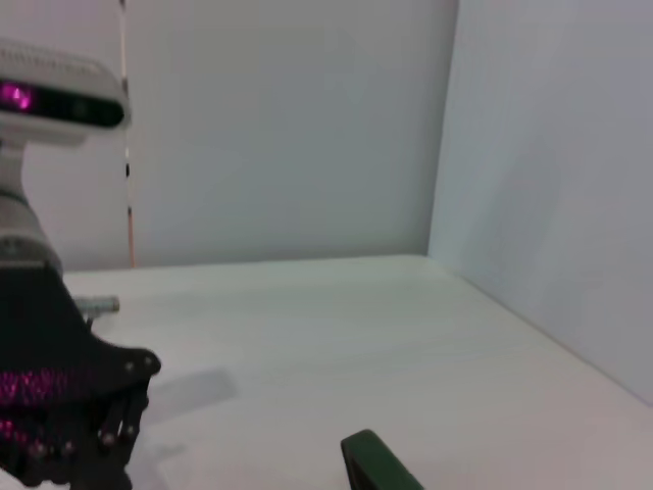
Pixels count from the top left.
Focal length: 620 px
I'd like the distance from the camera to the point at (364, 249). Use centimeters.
about 85.2 cm
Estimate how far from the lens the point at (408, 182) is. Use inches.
about 32.9 in
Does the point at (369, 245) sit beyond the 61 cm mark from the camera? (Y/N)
Y
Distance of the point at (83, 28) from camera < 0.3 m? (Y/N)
N
